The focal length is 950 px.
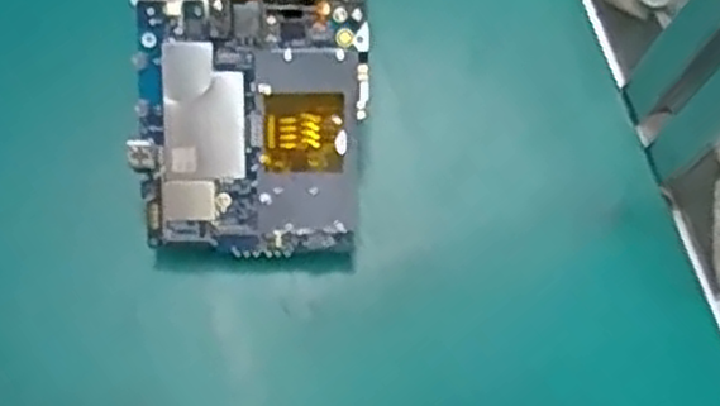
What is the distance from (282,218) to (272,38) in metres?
0.056

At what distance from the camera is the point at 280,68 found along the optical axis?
0.961 ft

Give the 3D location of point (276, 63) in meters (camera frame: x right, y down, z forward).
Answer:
(-0.026, -0.043, 0.293)

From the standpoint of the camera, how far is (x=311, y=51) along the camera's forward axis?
293mm

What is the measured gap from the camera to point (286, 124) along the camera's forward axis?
29.6 centimetres

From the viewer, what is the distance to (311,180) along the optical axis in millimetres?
298

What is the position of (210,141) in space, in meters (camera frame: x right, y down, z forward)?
(-0.048, -0.020, 0.298)

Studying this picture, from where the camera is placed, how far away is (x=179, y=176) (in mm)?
299

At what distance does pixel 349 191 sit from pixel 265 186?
2.7cm

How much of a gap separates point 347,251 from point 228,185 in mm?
44

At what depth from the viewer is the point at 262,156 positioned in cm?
29.9

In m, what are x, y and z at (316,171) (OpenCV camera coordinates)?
(-0.014, -0.010, 0.297)

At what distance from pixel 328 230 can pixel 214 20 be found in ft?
0.245

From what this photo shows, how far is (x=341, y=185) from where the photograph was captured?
30.0 centimetres

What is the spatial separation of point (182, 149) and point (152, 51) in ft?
0.105

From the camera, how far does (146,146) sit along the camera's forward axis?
0.295 metres

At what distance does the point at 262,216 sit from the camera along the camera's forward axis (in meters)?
0.300
